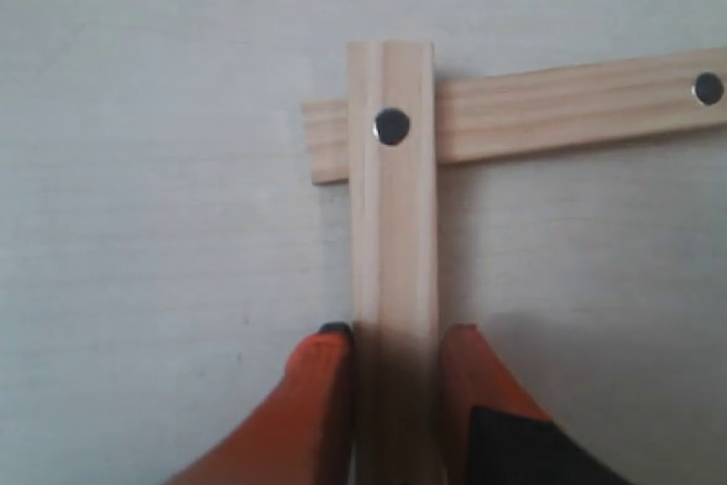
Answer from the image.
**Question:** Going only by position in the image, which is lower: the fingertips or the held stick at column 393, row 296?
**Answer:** The fingertips.

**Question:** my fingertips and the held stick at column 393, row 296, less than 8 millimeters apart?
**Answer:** No.

